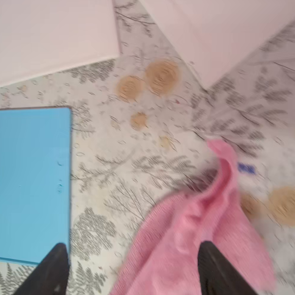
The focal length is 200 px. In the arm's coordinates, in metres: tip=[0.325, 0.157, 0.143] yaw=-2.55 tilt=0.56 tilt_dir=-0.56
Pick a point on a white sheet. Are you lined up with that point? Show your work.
White sheet: pixel (236, 13)
Going straight down, the gripper lands at: (162, 196)
Offset right in the image ≈ 0.080 m
Offset up in the image ≈ 0.187 m
Image right, in the arm's axes = (cos(yaw), sin(yaw)) = (cos(-2.55), sin(-2.55)) = (-0.830, -0.558)
Image up, in the arm's axes = (-sin(yaw), cos(yaw)) = (0.558, -0.830)
Move = offset right × image right + offset up × image up = 0.080 × (-0.830, -0.558) + 0.187 × (0.558, -0.830) = (0.038, -0.200) m
Goal = tip + move = (0.325, 0.157) + (0.038, -0.200) = (0.363, -0.043) m
Distance to move = √(0.038² + (-0.200)²) = 0.204 m
Lined up (within 0.02 m)? 0.204 ≥ 0.02, so no
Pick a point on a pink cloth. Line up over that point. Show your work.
Pink cloth: pixel (159, 271)
Going straight down, the gripper lands at: (162, 196)
Offset right in the image ≈ -0.001 m
Offset up in the image ≈ -0.070 m
Image right, in the arm's axes = (cos(yaw), sin(yaw)) = (cos(-2.55), sin(-2.55)) = (-0.830, -0.558)
Image up, in the arm's axes = (-sin(yaw), cos(yaw)) = (0.558, -0.830)
Move = offset right × image right + offset up × image up = -0.001 × (-0.830, -0.558) + (-0.070) × (0.558, -0.830) = (-0.038, 0.059) m
Goal = tip + move = (0.325, 0.157) + (-0.038, 0.059) = (0.287, 0.216) m
Distance to move = √((-0.038)² + 0.059²) = 0.070 m
Lined up before the move (within 0.02 m)? 0.070 ≥ 0.02, so no
